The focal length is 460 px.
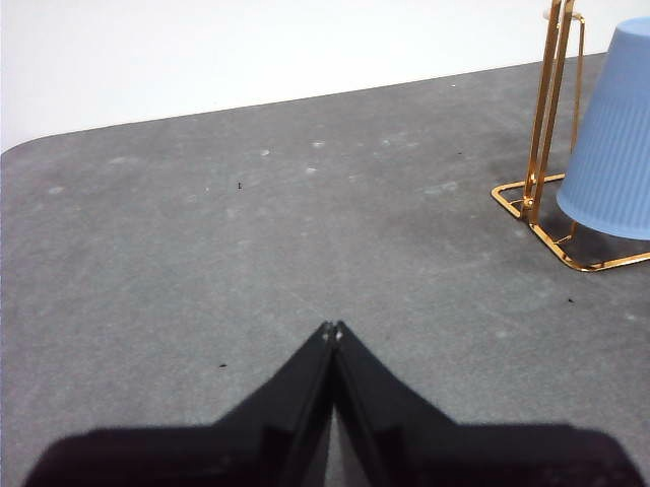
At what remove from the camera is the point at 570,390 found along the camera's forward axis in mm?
238

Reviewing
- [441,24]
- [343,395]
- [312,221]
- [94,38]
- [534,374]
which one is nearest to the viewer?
[343,395]

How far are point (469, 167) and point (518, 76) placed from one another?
299 millimetres

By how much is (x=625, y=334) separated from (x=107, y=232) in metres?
0.410

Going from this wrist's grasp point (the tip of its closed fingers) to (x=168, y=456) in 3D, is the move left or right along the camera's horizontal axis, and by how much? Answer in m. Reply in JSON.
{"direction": "left", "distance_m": 0.019}

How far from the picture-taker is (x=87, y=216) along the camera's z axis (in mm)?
454

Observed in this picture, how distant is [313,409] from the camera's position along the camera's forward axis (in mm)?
92

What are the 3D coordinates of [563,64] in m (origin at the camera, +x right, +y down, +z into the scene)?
(0.145, -0.113, 0.292)

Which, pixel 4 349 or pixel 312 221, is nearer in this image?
pixel 4 349

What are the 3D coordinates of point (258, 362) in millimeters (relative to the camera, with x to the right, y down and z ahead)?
(-44, 71, 276)

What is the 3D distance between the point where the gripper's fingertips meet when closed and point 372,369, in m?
0.035

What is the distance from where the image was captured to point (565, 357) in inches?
10.06

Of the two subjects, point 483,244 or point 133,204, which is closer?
point 483,244

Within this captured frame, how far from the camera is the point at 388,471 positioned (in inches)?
2.54

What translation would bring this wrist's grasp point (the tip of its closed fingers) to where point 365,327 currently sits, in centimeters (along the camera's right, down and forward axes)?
(2.1, 2.6, 15.8)

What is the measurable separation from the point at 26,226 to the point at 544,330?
1.516 feet

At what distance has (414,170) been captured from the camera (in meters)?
0.462

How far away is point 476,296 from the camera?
11.93 inches

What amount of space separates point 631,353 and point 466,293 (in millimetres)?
95

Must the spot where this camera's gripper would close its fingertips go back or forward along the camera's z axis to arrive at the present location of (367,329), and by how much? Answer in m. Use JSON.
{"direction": "forward", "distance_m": 0.156}

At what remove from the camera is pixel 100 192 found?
19.56 inches

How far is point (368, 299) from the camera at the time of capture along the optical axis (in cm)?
31.1

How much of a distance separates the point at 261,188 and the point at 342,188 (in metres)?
0.084

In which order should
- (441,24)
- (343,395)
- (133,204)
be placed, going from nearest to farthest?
1. (343,395)
2. (133,204)
3. (441,24)

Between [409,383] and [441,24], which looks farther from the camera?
[441,24]

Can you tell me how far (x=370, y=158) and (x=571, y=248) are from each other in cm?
23.0

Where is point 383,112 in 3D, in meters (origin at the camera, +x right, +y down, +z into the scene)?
(0.067, -0.174, 0.609)
